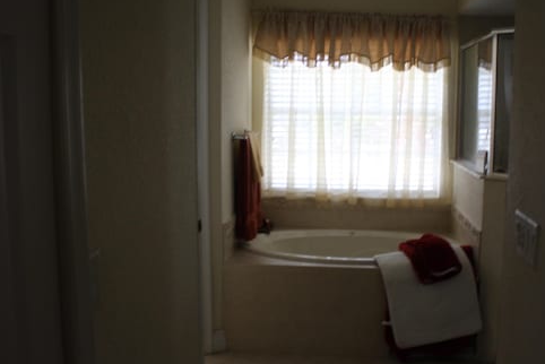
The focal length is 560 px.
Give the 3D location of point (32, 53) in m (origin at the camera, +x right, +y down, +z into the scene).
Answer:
(-0.37, -0.20, 0.89)

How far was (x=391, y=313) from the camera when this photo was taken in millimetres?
3155

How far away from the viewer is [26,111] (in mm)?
880

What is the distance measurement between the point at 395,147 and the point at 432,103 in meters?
0.43

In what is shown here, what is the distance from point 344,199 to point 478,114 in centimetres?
119

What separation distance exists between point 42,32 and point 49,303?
441 mm

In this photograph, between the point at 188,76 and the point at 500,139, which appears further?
the point at 500,139

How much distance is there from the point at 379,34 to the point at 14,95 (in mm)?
3559

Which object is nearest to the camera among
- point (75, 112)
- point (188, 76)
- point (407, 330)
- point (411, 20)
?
point (75, 112)

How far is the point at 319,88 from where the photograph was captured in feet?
13.7

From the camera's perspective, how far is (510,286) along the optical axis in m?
1.50

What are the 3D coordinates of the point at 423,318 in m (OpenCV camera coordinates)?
(0.86, 0.77, 3.15)

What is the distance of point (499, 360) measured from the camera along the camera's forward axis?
5.26 ft

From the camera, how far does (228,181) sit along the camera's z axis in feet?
11.4

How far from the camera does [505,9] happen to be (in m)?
3.78

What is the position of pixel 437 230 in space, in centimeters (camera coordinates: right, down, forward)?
(127, 37, 426)

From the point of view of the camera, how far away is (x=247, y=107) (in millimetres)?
4053

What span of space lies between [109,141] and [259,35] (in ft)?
10.0

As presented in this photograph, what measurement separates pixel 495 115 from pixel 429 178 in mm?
1021

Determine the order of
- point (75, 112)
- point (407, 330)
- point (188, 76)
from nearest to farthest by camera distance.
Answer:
point (75, 112), point (188, 76), point (407, 330)

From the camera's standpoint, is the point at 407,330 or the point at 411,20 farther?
the point at 411,20

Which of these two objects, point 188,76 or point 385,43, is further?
point 385,43

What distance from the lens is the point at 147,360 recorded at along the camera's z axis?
1521 mm
